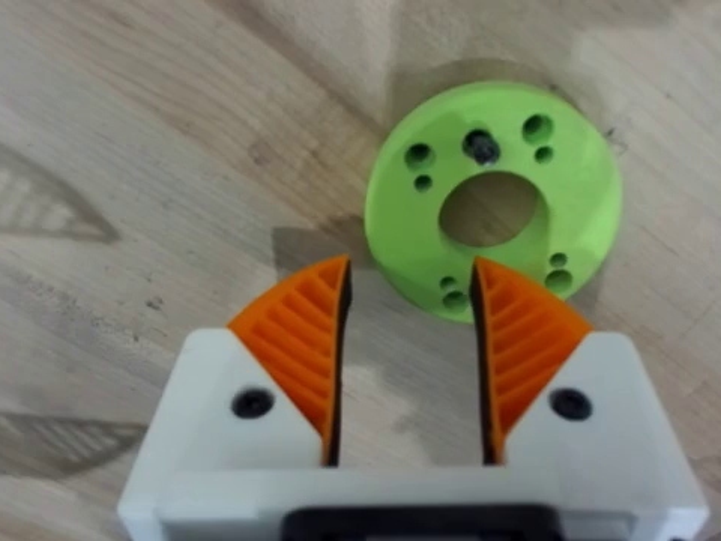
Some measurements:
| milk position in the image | not in the image |
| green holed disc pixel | 493,196 |
